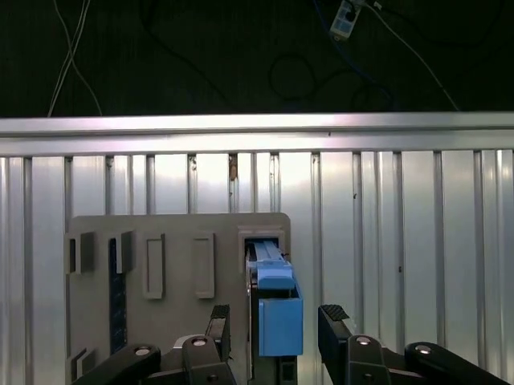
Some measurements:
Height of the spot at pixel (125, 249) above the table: 1 inch
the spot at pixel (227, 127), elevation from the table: 0 inches
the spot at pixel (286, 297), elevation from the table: 6 inches
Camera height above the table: 12 inches
